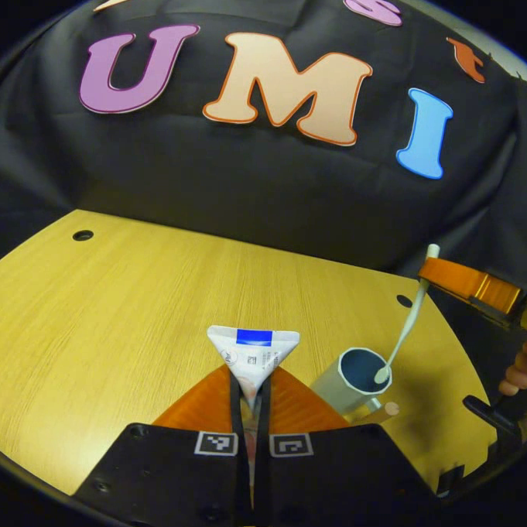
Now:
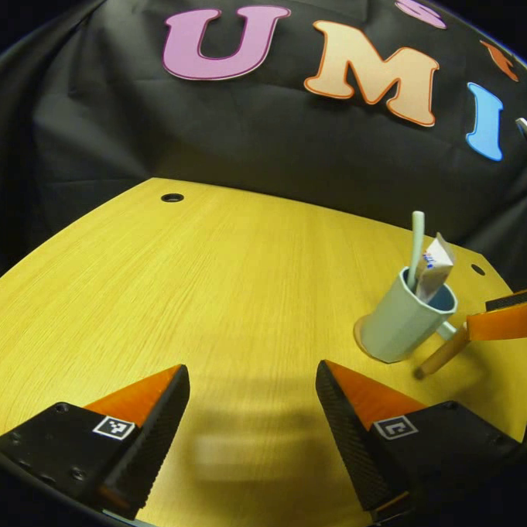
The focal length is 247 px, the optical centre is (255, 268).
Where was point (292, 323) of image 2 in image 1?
[141, 374]
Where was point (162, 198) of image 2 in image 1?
[74, 236]
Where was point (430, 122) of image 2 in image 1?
[350, 140]
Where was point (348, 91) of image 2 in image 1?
[251, 114]
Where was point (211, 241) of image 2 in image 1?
[98, 286]
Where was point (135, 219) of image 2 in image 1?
[45, 260]
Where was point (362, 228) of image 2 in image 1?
[266, 262]
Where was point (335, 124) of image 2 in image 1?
[239, 151]
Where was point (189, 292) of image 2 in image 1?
[65, 338]
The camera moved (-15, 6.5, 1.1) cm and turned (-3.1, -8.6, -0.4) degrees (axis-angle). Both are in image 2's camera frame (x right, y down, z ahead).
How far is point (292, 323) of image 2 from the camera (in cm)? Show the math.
In image 1: (141, 374)
Lens distortion: too large to triangulate
Depth: about 28.5 cm
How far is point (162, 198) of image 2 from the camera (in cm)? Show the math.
In image 1: (74, 236)
Lens distortion: too large to triangulate
Depth: about 54.2 cm
